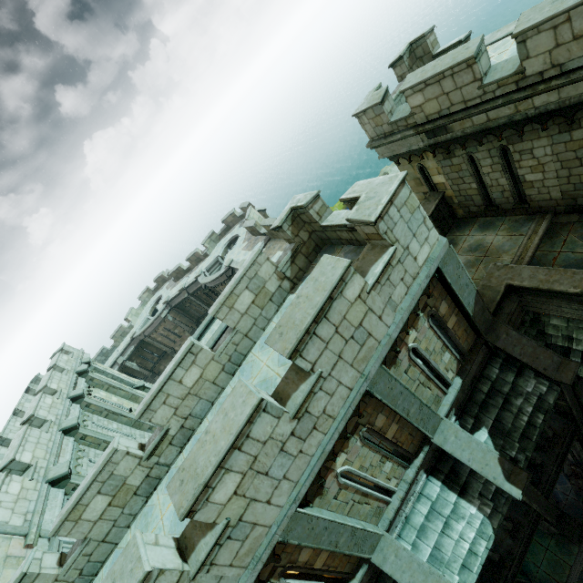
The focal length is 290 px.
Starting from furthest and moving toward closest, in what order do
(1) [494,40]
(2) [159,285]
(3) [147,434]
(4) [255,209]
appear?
(2) [159,285], (4) [255,209], (3) [147,434], (1) [494,40]

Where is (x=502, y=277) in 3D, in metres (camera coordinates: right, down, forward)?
(6.53, -0.44, 9.03)

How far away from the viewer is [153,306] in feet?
135

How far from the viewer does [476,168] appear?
10195mm

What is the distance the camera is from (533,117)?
772cm

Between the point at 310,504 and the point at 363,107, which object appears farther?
the point at 363,107

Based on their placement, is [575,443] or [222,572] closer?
[222,572]

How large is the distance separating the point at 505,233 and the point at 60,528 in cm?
1544

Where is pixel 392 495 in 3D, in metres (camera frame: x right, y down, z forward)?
(2.63, 5.31, 7.61)

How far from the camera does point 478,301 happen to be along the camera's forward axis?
774 centimetres

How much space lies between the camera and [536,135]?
810 cm

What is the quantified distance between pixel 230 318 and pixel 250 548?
479 centimetres

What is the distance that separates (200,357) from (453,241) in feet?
34.8

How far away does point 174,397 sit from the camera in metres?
7.45

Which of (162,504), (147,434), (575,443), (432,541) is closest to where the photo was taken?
(162,504)

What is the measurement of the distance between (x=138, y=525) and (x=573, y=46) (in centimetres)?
1469

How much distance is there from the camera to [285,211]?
330 inches

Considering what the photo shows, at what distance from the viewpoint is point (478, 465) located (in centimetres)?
748

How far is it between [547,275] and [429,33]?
943 centimetres

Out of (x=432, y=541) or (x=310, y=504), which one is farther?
(x=432, y=541)

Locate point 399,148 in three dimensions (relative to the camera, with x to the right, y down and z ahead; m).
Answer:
(4.04, -5.33, 10.90)

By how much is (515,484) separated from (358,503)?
3.99 m

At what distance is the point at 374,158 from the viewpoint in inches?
2906
